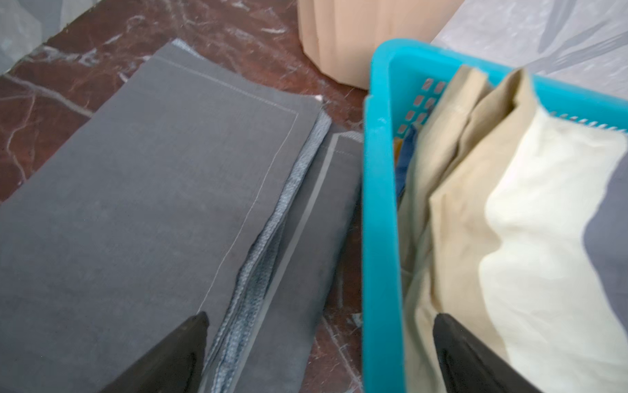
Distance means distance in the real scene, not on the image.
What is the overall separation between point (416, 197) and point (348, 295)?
0.322 ft

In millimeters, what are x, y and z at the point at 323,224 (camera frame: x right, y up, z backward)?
(8, -23, -201)

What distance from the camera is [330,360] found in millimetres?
175

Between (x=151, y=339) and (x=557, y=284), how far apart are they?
27.2 cm

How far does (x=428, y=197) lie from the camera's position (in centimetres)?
14.1

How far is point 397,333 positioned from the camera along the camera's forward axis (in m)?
0.096

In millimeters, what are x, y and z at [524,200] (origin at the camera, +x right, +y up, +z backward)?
(148, -3, -158)

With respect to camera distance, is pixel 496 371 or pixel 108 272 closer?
pixel 496 371

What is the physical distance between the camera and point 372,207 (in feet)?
0.385

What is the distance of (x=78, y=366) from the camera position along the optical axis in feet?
0.449

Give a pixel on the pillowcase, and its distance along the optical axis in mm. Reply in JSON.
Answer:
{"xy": [543, 223], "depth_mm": 160}

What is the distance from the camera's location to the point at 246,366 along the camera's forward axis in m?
0.154

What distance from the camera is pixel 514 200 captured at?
0.156 meters

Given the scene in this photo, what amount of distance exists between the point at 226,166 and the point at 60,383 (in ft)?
0.508

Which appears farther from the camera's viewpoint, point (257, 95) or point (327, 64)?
point (327, 64)

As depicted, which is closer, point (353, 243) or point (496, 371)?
point (496, 371)

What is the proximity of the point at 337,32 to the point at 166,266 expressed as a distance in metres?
0.243

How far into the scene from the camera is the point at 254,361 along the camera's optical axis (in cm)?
15.6
